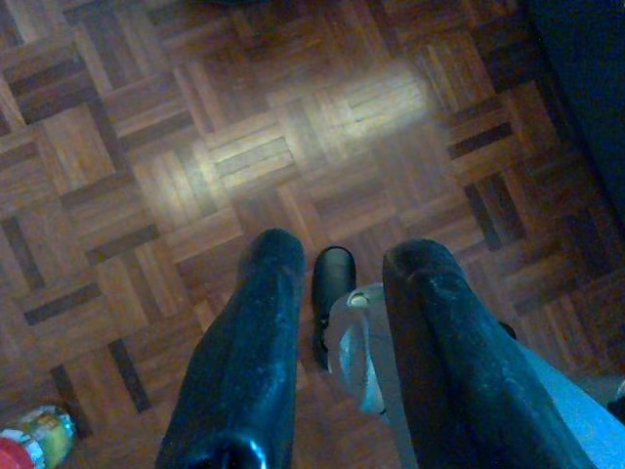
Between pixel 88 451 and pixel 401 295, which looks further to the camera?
pixel 88 451

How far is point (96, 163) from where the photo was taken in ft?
2.137

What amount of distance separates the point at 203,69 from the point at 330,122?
0.752 feet

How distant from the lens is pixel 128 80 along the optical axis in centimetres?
65.4

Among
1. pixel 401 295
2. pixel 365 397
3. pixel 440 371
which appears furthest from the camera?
pixel 365 397

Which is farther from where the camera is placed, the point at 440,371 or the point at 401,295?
the point at 401,295

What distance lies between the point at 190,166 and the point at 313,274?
0.272 metres

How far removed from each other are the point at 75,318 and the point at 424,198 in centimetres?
61.6

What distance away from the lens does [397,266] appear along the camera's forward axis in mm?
93

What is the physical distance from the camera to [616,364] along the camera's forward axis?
2.287 ft

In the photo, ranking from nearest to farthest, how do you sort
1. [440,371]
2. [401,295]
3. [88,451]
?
1. [440,371]
2. [401,295]
3. [88,451]

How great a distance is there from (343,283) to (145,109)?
43.5 cm

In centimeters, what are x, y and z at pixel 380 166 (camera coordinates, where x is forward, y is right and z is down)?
(67.5, 11.8, -11.7)

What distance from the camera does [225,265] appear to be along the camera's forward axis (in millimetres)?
660

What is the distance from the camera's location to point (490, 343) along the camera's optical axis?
6.2 cm

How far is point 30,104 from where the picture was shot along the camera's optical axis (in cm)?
64.6

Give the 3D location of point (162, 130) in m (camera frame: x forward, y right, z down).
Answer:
(0.656, -0.247, -0.173)

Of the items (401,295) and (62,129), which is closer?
(401,295)

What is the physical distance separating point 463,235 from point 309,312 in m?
0.298

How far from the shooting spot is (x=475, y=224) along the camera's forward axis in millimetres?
685

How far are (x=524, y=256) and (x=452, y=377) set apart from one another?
723 mm

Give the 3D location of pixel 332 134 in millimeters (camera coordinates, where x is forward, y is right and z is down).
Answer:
(671, 36, -170)

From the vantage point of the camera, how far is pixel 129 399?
0.650 meters
